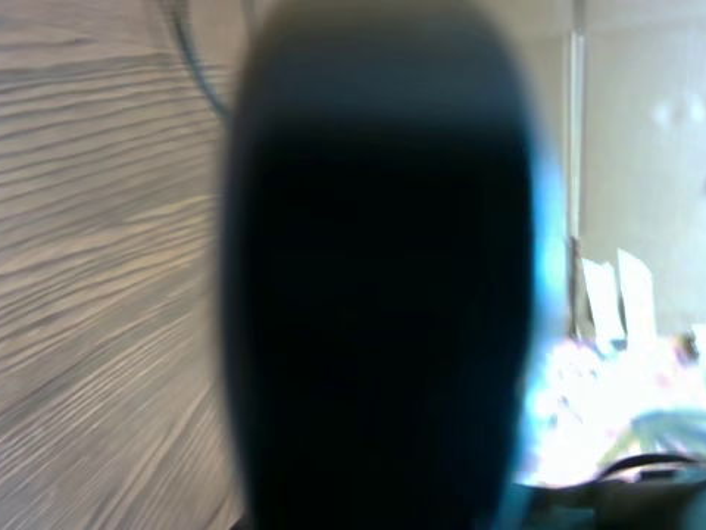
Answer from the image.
**Question:** is the spot at (x=214, y=118) more distant from the lens than the spot at (x=524, y=25)
**Answer:** no

**Question:** is the spot at (x=206, y=134) more distant from the lens than the spot at (x=156, y=402)
**Answer:** yes

**Question:** is the spot at (x=43, y=196) more distant from the lens than the spot at (x=643, y=227)
**Answer:** no

**Question:** How much distance separates the camera from the spot at (x=587, y=43)? A rough figure will do. Spell it out.
**Answer:** eighty-four centimetres

